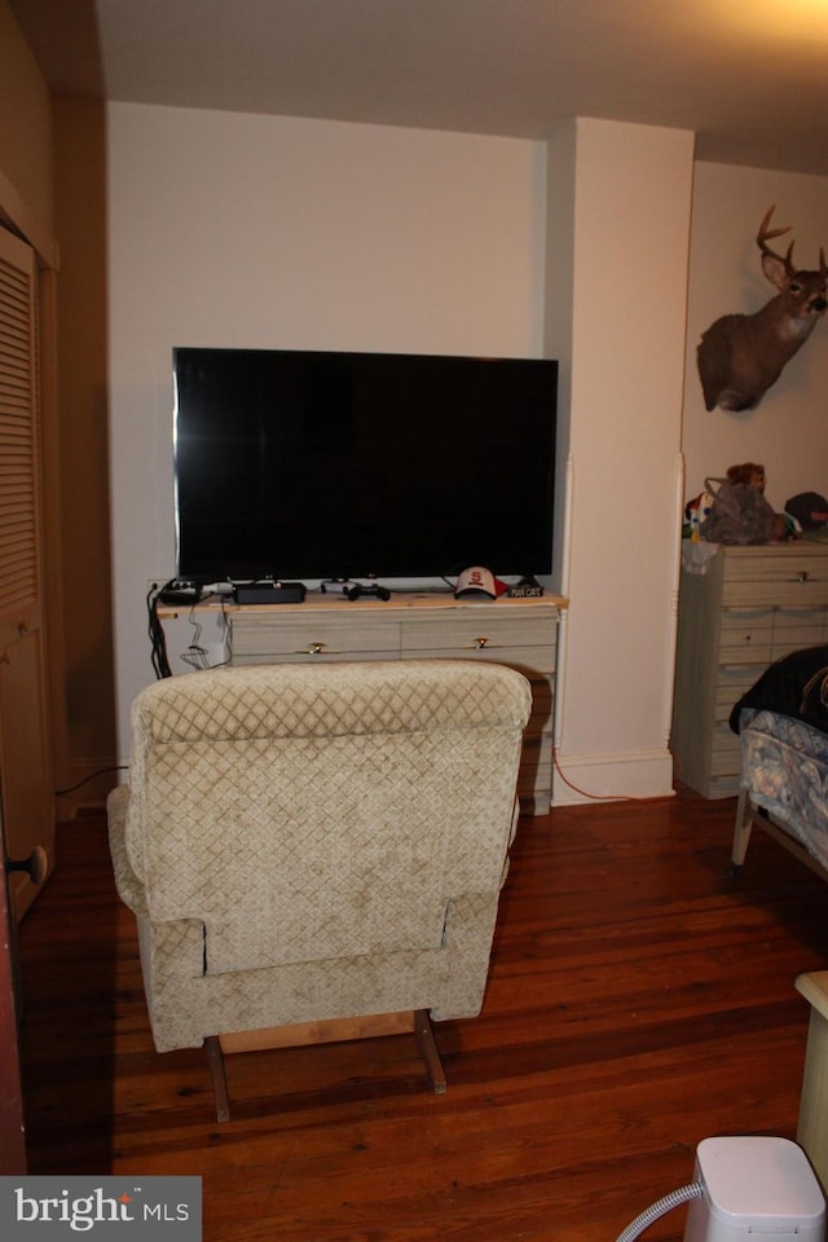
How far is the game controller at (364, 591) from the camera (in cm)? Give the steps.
Edges: (343, 592), (390, 592)
Real span ≈ 17.9 cm
Span in pixels = 390 - 343 = 47 px
Focal length ≈ 940 px
Distance = focal length · real span / span in pixels = 940 · 17.9 / 47 = 358.0 cm
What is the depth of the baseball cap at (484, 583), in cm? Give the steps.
Edges: (455, 582), (508, 584)
Real span ≈ 20.0 cm
Span in pixels = √((508 - 455)² + (584 - 582)²) = 53 px
Distance = focal length · real span / span in pixels = 940 · 20.0 / 53 = 354.7 cm
